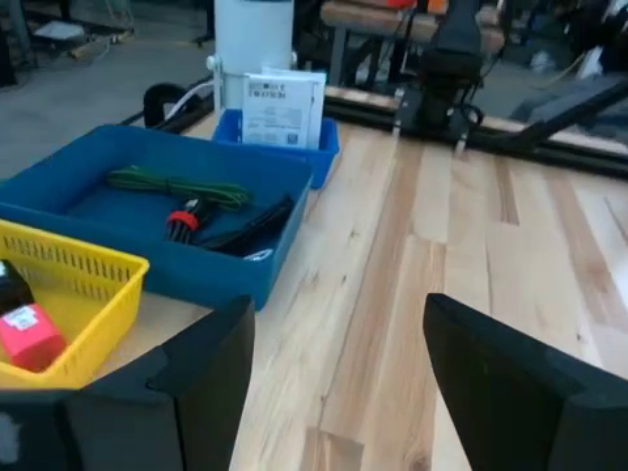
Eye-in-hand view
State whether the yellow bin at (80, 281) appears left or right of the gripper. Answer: left
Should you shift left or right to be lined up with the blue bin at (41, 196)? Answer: left
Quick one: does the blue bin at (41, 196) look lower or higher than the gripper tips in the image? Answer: higher
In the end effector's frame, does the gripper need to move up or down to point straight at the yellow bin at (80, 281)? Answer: down
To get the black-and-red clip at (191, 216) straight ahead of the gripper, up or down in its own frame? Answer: down
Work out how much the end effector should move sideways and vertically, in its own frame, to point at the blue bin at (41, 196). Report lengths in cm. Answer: 26.7 cm to the left, 4.5 cm down
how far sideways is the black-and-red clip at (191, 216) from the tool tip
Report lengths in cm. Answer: 12.3 cm to the left
